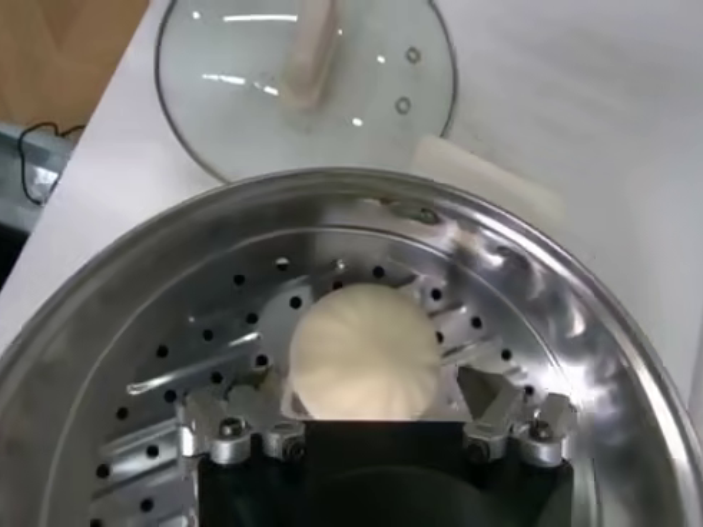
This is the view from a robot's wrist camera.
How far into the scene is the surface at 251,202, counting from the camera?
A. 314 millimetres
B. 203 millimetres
B
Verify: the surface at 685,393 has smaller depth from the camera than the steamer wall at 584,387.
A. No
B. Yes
A
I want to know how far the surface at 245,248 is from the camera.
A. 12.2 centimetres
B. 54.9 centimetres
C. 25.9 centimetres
C
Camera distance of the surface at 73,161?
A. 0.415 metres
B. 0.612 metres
A
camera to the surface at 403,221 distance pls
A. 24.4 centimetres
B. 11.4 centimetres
A
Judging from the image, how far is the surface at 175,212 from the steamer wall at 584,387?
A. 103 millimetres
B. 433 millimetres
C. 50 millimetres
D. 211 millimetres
D
